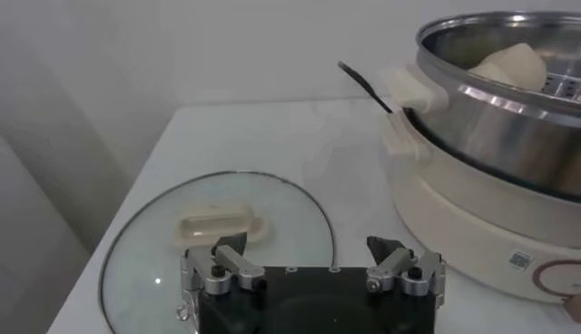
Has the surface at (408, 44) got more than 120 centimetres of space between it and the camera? No.
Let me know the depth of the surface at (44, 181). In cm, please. 76.0 centimetres from the camera.
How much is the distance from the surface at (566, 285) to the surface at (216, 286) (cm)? I'd say 32.0 centimetres.
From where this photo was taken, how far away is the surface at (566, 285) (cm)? It's 27.3 centimetres away.
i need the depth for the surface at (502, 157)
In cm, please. Roughly 23.8 centimetres from the viewpoint.
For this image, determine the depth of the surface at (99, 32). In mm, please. It's about 562 millimetres away.
